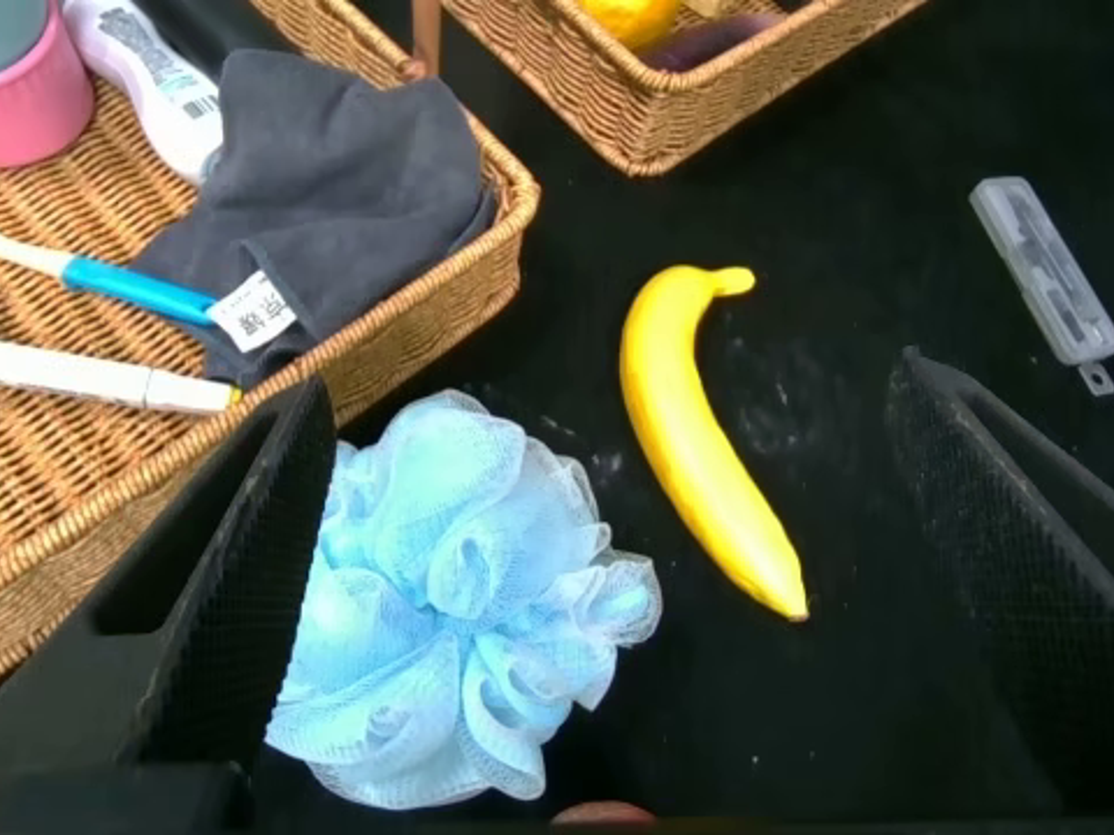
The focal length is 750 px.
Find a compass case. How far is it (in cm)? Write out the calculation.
Position in the image: (1043, 263)
Opposite edges: (988, 179), (1113, 388)
Size in pixels = √((1113 − 988)² + (388 − 179)²) = 244 px
Physical size ≈ 14.5 cm
Depth = focal length × physical size ÷ size in pixels = 750 × 14.5 ÷ 244 = 44.6 cm
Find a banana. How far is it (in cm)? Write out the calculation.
Position in the image: (704, 437)
Opposite edges: (677, 268), (727, 577)
Size in pixels = √((727 − 677)² + (577 − 268)²) = 313 px
Physical size ≈ 15.5 cm
Depth = focal length × physical size ÷ size in pixels = 750 × 15.5 ÷ 313 = 37.1 cm
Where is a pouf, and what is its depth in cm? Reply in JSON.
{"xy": [453, 597], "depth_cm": 22.6}
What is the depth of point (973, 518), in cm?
9.7
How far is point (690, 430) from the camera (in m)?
0.342
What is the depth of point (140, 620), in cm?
8.0
